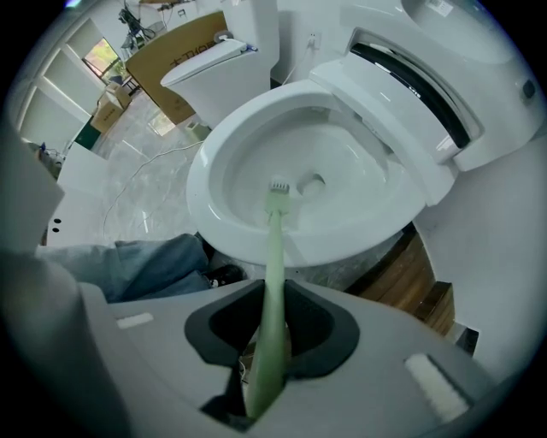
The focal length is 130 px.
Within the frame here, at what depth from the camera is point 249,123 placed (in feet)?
0.726

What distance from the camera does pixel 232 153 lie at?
22.9 centimetres

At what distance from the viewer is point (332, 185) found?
0.384m

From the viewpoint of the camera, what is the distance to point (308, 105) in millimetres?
250

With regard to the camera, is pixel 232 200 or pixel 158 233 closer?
pixel 232 200

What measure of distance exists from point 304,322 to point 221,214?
0.164 m

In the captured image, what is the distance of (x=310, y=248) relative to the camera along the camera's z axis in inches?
6.33

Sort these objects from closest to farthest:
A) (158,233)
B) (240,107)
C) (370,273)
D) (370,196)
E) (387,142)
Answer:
1. (387,142)
2. (240,107)
3. (370,196)
4. (370,273)
5. (158,233)

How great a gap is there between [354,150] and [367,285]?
1.657ft

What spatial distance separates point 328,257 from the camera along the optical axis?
0.516 ft

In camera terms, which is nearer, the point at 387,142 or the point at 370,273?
the point at 387,142

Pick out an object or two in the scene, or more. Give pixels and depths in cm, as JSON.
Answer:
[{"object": "pale green plastic toilet brush", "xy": [274, 249], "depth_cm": 12.6}, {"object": "white ceramic toilet bowl", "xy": [199, 181], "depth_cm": 18.9}]

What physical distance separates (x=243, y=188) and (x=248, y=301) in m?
0.270

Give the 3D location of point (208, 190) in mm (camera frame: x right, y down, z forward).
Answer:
(-105, -42, 186)

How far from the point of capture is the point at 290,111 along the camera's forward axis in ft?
0.834

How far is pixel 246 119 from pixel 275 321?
0.304 meters

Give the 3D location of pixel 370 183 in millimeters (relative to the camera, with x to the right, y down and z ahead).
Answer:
(240, -85, 280)

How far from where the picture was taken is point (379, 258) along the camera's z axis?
1.674 ft
